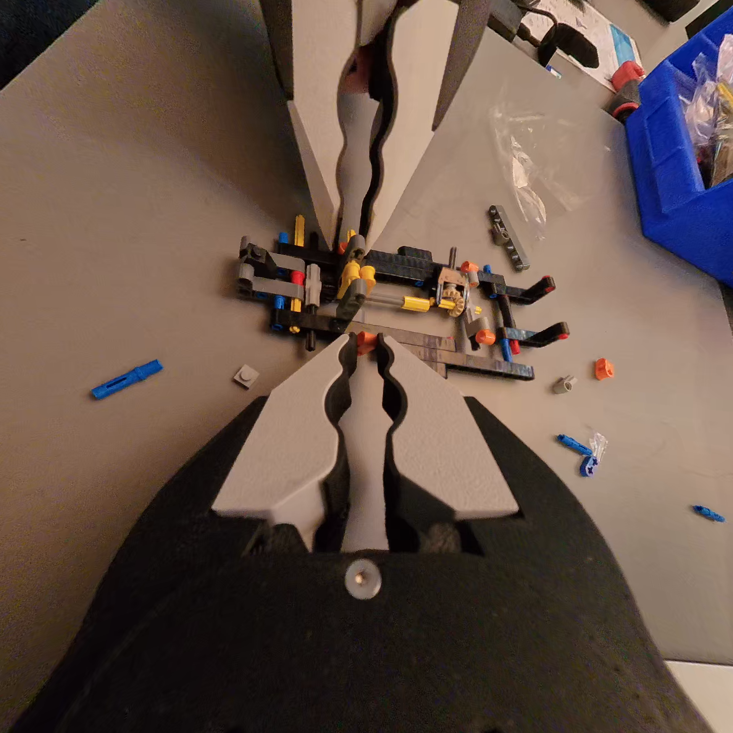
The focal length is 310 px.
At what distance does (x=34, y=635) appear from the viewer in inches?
3.79

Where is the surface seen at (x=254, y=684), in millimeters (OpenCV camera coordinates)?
(-14, 41, 39)

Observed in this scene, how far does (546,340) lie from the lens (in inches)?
7.63

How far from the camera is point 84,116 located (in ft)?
0.488

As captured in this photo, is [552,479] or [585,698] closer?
[585,698]

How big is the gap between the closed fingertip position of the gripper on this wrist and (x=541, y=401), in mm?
129

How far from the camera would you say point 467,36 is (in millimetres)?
127

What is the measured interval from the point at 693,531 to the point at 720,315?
0.247 metres

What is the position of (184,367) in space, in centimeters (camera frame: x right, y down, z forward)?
(-7.9, 0.1, 13.3)

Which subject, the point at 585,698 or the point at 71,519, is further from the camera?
the point at 71,519

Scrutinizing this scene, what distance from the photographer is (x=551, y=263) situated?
24.7cm

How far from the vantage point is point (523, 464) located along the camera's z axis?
0.073 meters

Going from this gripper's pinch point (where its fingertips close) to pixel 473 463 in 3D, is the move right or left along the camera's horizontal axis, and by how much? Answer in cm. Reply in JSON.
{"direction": "right", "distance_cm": 2.5}

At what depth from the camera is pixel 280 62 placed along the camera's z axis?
12.0 centimetres

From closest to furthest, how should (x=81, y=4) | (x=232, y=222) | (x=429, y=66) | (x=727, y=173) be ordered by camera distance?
(x=429, y=66), (x=232, y=222), (x=81, y=4), (x=727, y=173)

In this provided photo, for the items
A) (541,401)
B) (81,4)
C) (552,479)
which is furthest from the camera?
(81,4)

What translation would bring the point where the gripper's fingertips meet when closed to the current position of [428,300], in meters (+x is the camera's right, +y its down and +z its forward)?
(0.036, -0.024, 0.028)

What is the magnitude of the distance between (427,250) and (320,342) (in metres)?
0.093

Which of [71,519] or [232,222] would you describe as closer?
[71,519]

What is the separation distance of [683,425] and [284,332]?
0.315 metres

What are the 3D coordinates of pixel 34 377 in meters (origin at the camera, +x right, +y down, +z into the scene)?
(-0.124, 0.004, 0.115)

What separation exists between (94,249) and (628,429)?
33.4 centimetres

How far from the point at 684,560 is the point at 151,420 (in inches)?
12.80

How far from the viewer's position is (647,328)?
26.8 cm

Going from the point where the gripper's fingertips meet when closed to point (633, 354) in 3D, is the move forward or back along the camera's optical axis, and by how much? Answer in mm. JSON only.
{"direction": "forward", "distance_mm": 98}

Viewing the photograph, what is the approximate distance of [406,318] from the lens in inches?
7.18

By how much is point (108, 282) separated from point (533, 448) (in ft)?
0.774
